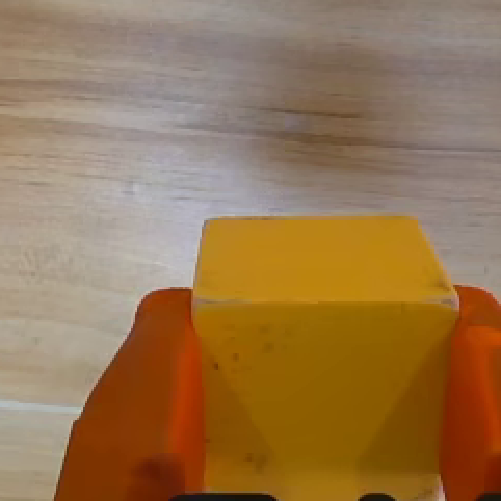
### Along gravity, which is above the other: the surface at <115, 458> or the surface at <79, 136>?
Of the surface at <115, 458> and the surface at <79, 136>, the surface at <115, 458> is higher.

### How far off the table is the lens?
The lens's height over the table is 23.1 centimetres.

